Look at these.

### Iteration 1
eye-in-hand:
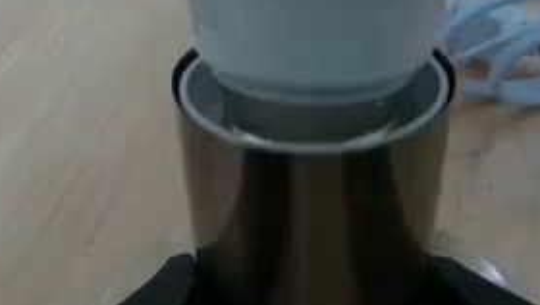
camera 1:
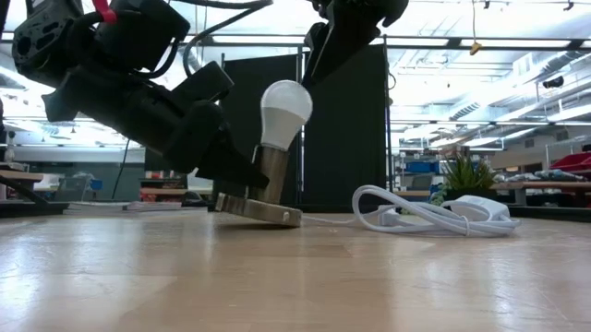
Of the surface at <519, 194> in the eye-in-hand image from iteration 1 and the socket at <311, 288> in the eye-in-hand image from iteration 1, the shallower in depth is the socket at <311, 288> in the eye-in-hand image from iteration 1.
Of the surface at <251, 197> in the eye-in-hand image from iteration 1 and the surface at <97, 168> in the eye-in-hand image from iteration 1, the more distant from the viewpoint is the surface at <97, 168> in the eye-in-hand image from iteration 1.

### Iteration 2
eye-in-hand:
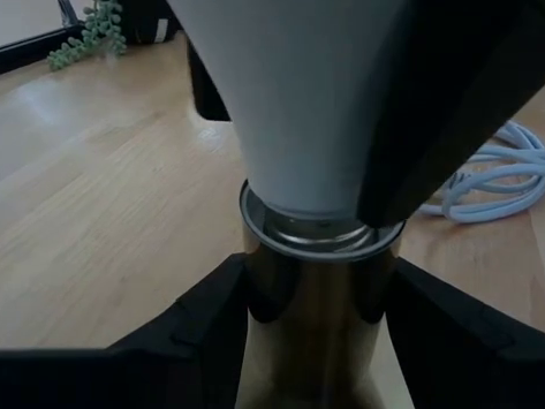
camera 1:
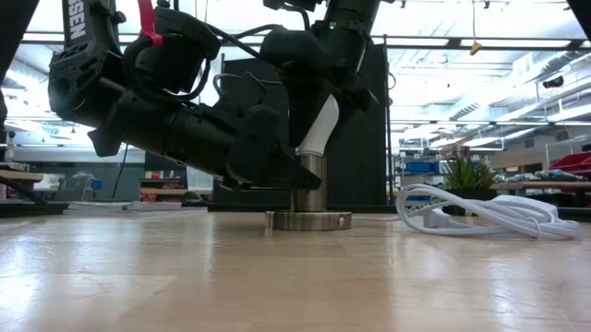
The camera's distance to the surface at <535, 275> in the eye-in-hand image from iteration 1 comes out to 16.1 cm.
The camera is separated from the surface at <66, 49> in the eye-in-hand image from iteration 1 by 25.1 cm.
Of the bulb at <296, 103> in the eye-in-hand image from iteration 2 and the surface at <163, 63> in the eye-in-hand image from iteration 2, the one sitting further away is the surface at <163, 63> in the eye-in-hand image from iteration 2.
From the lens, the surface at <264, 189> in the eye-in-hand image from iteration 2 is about 7.4 cm away.
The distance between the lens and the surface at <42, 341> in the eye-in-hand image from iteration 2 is 14.0 cm.
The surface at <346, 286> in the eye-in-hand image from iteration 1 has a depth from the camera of 7.9 cm.
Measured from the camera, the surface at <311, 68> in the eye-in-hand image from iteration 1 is 6.4 cm away.
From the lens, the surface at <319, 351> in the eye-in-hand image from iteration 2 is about 9.3 cm away.
